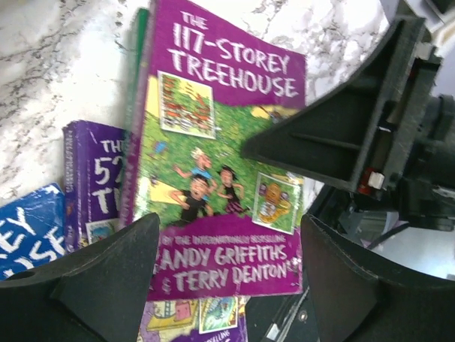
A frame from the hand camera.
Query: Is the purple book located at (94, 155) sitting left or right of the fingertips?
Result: left
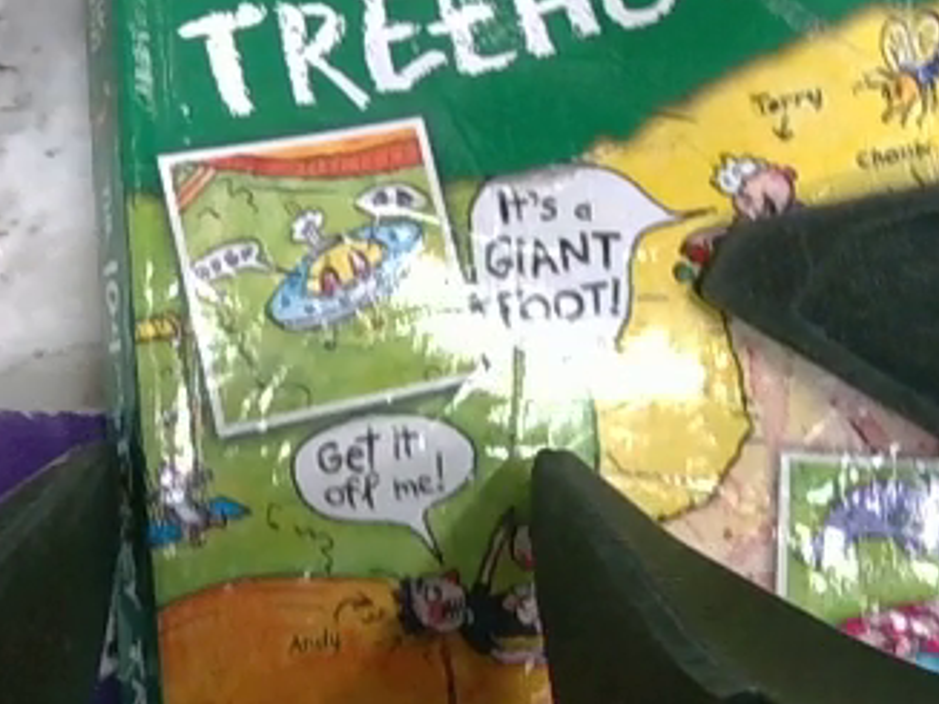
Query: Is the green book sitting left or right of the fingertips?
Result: right
